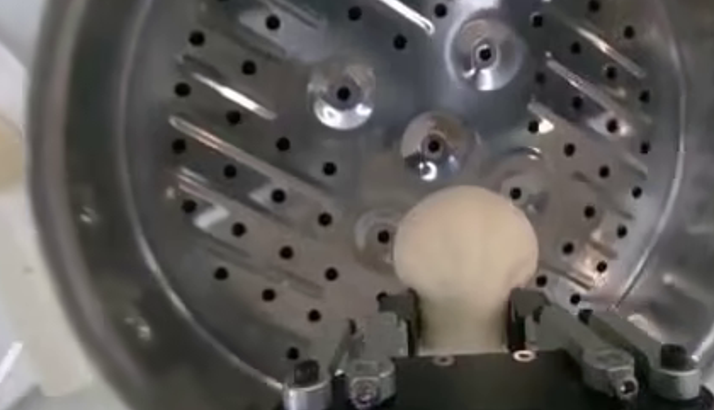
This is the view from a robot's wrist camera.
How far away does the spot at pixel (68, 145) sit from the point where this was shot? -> 0.202 m from the camera.
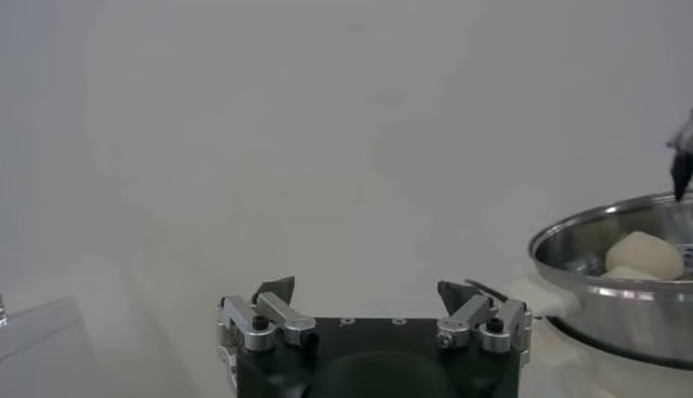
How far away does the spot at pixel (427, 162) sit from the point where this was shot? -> 0.673 m from the camera.
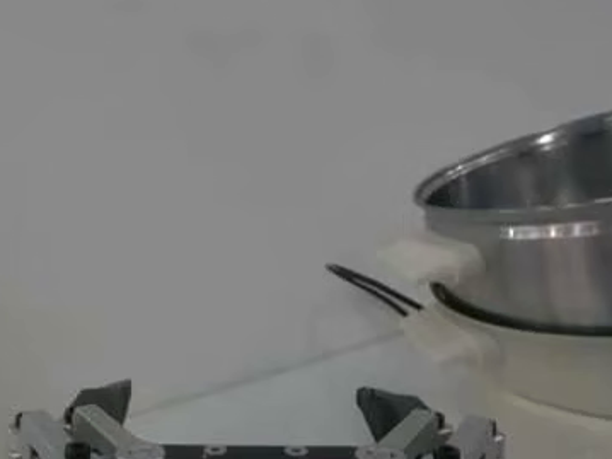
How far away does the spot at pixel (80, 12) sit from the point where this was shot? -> 0.608 m from the camera.
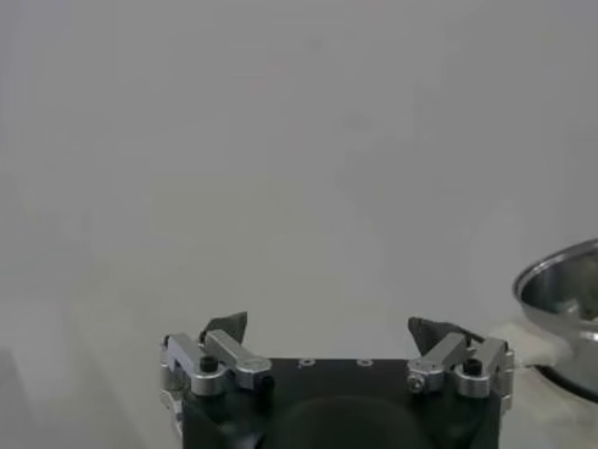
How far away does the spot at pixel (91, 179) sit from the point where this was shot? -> 0.721 m from the camera.
